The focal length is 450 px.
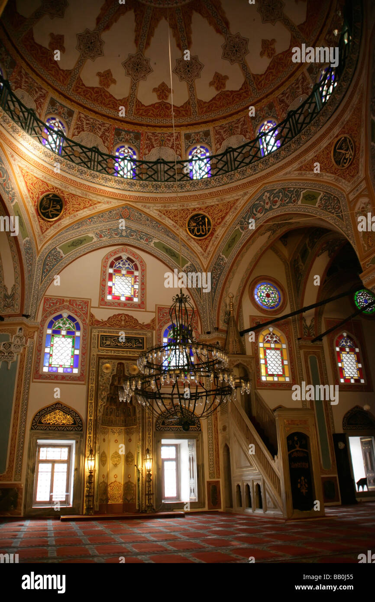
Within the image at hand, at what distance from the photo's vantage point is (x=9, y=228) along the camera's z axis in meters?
10.6

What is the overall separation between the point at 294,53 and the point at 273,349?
8.11 meters

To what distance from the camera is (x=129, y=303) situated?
12.6 m

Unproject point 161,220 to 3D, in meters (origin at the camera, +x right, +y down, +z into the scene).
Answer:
(-0.75, -2.31, 12.86)

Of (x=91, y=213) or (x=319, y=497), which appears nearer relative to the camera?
(x=319, y=497)

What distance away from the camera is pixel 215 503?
1138 centimetres

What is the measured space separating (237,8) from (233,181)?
4.39m

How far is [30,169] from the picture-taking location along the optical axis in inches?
427

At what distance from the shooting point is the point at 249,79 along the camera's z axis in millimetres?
12641

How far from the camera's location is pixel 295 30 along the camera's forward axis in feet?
37.6

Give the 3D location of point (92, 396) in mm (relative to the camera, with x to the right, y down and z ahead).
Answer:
(-2385, 2385, 11242)

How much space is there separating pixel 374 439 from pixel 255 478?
19.4ft

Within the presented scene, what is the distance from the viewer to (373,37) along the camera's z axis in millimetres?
7676

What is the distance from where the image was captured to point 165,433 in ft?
38.3

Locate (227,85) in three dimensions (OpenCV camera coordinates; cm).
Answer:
(115, -619, 1288)

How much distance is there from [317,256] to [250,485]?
6.82 m

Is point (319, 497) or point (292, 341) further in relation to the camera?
point (292, 341)

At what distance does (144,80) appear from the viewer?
12.9m

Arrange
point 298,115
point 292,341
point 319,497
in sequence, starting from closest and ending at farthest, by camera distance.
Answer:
point 319,497
point 298,115
point 292,341

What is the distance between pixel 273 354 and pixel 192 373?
580 centimetres

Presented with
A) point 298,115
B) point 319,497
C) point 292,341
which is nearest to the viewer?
point 319,497

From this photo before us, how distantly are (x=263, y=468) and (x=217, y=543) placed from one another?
4174 millimetres

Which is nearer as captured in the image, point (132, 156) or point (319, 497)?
point (319, 497)
